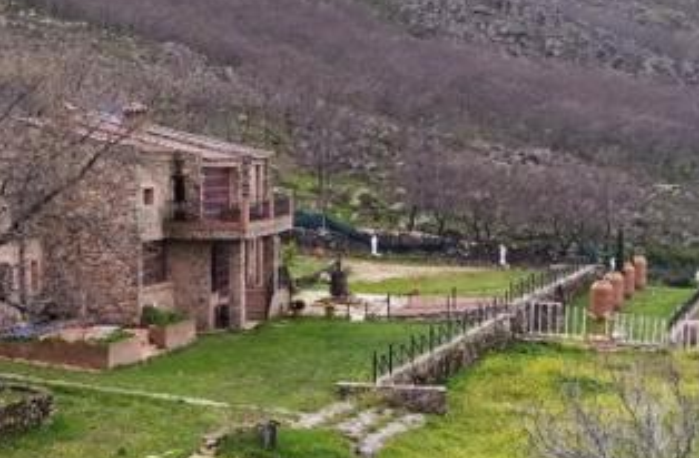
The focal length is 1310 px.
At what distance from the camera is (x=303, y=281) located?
54.9 metres

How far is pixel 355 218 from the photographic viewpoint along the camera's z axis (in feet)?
253

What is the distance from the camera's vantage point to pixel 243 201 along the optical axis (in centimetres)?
4200

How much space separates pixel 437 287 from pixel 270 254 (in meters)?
13.4

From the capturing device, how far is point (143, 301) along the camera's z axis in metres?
39.2

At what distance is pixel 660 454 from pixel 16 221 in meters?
15.4

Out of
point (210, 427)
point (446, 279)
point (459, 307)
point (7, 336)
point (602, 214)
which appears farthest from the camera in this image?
point (602, 214)

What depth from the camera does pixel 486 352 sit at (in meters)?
43.2

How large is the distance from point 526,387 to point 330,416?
9467 millimetres

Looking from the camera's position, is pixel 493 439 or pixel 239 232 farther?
pixel 239 232

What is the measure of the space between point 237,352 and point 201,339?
2.45 m

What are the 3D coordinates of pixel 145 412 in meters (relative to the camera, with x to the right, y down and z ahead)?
(-4.61, 4.16, 29.20)

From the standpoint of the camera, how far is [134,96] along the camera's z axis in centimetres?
5687

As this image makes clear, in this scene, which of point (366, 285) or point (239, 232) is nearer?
point (239, 232)

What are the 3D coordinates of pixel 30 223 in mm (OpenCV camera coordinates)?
(-7550, -136, 30567)

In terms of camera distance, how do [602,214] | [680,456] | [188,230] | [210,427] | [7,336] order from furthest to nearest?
[602,214] → [188,230] → [7,336] → [210,427] → [680,456]

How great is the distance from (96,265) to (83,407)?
1011 cm

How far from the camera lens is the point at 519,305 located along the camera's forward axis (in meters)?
48.6

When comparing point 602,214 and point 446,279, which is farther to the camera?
point 602,214

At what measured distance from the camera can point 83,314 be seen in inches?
1530

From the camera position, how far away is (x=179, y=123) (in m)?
70.2

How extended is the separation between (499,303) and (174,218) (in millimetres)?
14503

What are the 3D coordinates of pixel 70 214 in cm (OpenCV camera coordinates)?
(-712, -37, 3300)
